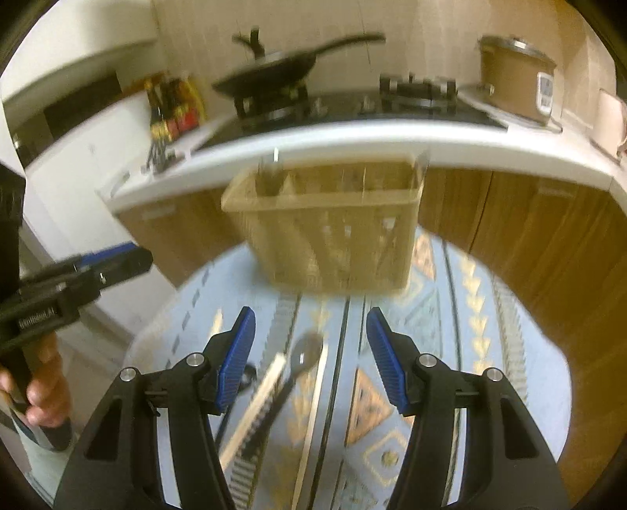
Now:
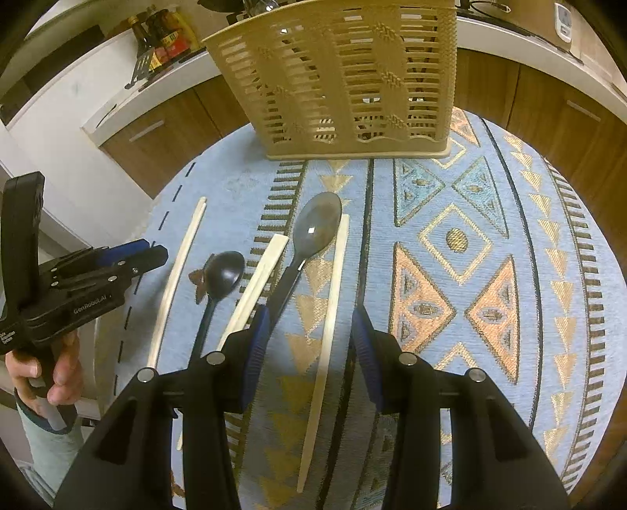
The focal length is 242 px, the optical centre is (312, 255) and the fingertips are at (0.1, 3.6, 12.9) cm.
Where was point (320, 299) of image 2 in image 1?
[307, 401]
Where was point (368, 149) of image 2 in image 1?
[347, 287]
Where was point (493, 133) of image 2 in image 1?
[450, 260]
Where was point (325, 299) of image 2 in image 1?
[310, 401]
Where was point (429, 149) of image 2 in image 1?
[392, 288]
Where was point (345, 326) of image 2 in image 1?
[322, 419]
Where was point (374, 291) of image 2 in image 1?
[341, 398]
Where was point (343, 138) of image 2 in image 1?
[328, 282]
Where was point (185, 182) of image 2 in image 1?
[202, 290]
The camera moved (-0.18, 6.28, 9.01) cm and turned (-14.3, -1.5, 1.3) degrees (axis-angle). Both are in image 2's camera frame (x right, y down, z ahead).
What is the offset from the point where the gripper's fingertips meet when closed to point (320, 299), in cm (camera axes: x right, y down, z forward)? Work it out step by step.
Same point in image 1: (307, 401)
Lens distortion: too large to triangulate
Depth ≈ 15.6 cm
Right of the camera = (x − centre x) × depth ÷ focal length = (320 − 312) × 15.6 ÷ 242 = 0.5 cm
Down from the camera = (y − centre y) × depth ÷ focal length = (299 − 255) × 15.6 ÷ 242 = 2.8 cm
Offset = (right, down, depth) − fingertips = (0.5, 2.8, 15.6) − (0.1, 3.6, 12.9) = (0.4, -0.8, 2.7) cm
Between the fingers? no
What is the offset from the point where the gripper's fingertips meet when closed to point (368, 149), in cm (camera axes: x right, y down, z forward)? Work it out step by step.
Same point in image 1: (347, 287)
Lens distortion: too large to triangulate
Depth ≈ 19.4 cm
Right of the camera ≈ 5.0 cm
Down from the camera ≈ -9.3 cm
Offset = (right, down, depth) − fingertips = (5.0, -9.3, 19.4) − (0.1, 3.6, 12.9) = (4.9, -12.9, 6.5) cm
Between the fingers? no
